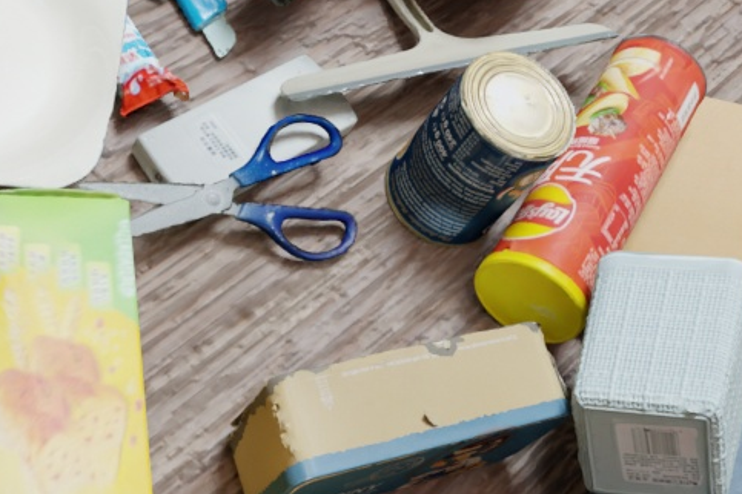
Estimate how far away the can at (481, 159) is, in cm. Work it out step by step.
Edges: (547, 69), (415, 233)
True size across the line of sight ≈ 12.5 cm
Apparent size = √((547 − 415)² + (233 − 69)²) = 211 px
Focal length ≈ 1410 px
Distance = focal length × true size / apparent size = 1410 × 12.5 / 211 = 83.5 cm
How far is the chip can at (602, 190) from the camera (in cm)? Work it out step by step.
Edges: (665, 39), (515, 324)
True size across the line of sight ≈ 20.2 cm
Apparent size = √((665 − 515)² + (324 − 39)²) = 322 px
Distance = focal length × true size / apparent size = 1410 × 20.2 / 322 = 88.5 cm
